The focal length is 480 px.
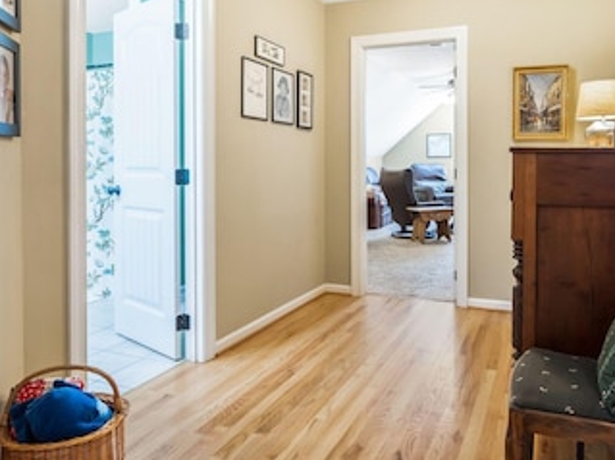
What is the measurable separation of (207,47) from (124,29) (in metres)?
0.73

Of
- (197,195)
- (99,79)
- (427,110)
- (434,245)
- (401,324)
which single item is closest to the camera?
(197,195)

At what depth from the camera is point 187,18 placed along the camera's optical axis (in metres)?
2.70

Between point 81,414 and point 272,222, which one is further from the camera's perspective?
point 272,222

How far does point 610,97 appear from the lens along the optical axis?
2.28 meters

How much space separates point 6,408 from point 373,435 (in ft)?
4.34

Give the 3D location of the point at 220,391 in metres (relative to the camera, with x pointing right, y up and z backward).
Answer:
(-0.41, -0.77, -2.59)

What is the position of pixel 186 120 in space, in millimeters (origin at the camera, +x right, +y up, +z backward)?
(-689, 656, -2817)

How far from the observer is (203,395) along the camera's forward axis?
256 cm

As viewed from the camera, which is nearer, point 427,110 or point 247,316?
point 247,316

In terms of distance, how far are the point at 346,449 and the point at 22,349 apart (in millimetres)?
1274

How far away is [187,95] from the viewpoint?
2.78 metres

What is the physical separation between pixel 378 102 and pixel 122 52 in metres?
4.65

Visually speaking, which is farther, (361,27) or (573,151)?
(361,27)

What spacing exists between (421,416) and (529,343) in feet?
2.25

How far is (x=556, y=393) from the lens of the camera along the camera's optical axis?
141 centimetres

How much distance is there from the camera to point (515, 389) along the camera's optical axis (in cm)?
146

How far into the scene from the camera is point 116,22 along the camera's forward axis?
3119mm

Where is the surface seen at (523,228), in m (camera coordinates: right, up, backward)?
(0.81, 0.01, -1.74)

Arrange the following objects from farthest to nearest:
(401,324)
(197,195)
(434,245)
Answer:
(434,245), (401,324), (197,195)

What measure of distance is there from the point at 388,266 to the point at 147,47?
11.0 ft

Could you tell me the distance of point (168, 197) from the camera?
2.92 metres

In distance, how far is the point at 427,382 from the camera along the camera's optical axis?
259cm
